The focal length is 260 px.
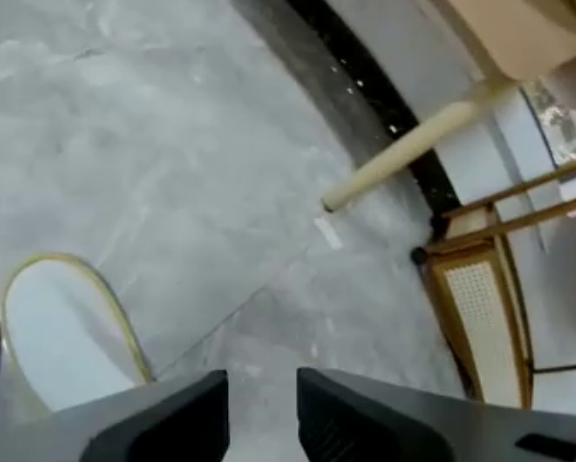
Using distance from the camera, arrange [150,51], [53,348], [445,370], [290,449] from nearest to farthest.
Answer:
[53,348] → [290,449] → [150,51] → [445,370]

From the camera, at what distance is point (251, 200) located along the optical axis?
1.210ft

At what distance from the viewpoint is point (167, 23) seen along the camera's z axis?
39.4cm

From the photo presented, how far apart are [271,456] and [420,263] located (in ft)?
1.747

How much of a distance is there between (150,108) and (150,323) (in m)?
0.288

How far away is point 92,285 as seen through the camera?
0.705 ft

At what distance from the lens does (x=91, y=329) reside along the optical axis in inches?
7.88

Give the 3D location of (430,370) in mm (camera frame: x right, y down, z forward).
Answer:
(343, 325, 530)

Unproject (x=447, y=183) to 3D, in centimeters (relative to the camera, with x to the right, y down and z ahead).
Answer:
(49.5, -15.1, 74.3)

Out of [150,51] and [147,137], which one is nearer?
[147,137]

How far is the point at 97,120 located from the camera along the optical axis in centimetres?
26.6

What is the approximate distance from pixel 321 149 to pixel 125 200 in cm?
39.0

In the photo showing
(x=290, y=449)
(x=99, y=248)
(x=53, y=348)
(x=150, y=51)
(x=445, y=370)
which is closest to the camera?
(x=53, y=348)

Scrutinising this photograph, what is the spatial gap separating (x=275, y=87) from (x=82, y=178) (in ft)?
1.373

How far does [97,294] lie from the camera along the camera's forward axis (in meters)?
0.215

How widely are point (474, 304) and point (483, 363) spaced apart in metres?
0.193

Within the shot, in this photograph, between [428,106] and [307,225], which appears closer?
[307,225]

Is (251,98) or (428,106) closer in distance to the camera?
(251,98)

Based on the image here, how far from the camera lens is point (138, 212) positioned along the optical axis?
0.874ft

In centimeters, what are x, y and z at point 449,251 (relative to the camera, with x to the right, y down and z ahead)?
(37.4, 4.4, 55.5)

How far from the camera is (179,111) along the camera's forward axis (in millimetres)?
345

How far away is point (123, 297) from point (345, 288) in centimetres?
33.2

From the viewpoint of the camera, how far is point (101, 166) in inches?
9.98
